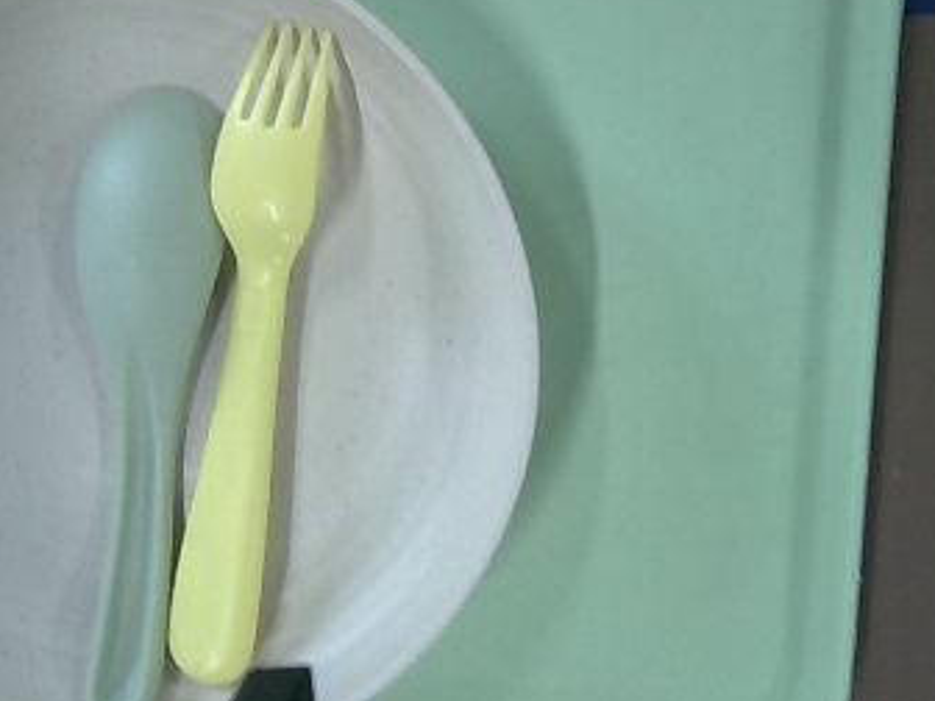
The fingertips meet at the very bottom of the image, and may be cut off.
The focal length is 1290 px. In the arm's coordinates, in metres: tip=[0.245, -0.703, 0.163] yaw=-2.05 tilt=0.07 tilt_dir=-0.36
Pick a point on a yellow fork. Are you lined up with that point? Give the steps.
Yellow fork: at (271, 143)
Spot straight below the gripper: (641, 440)
Offset right in the picture: about -0.084 m
Offset up in the picture: about 0.075 m
Picture right, in the arm's axes = (cos(yaw), sin(yaw)) = (cos(-2.05), sin(-2.05)) = (-0.461, -0.887)
Picture up, in the arm's axes = (-sin(yaw), cos(yaw)) = (0.887, -0.461)
Move = offset right * picture right + offset up * picture up = -0.084 * (-0.461, -0.887) + 0.075 * (0.887, -0.461) = (0.105, 0.040) m
Goal = tip + move = (0.245, -0.703) + (0.105, 0.040) = (0.350, -0.663) m
Distance to move = sqrt(0.105^2 + 0.040^2) = 0.112 m
Lined up (within 0.02 m)? 0.112 >= 0.02, so no
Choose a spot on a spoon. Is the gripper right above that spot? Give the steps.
Spoon: at (146, 226)
Spot straight below the gripper: (641, 440)
Offset right in the picture: about -0.118 m
Offset up in the picture: about 0.056 m
Picture right, in the arm's axes = (cos(yaw), sin(yaw)) = (cos(-2.05), sin(-2.05)) = (-0.461, -0.887)
Picture up, in the arm's axes = (-sin(yaw), cos(yaw)) = (0.887, -0.461)
Move = offset right * picture right + offset up * picture up = -0.118 * (-0.461, -0.887) + 0.056 * (0.887, -0.461) = (0.104, 0.079) m
Goal = tip + move = (0.245, -0.703) + (0.104, 0.079) = (0.349, -0.624) m
Distance to move = sqrt(0.104^2 + 0.079^2) = 0.131 m
Lined up (within 0.02 m)? 0.131 >= 0.02, so no
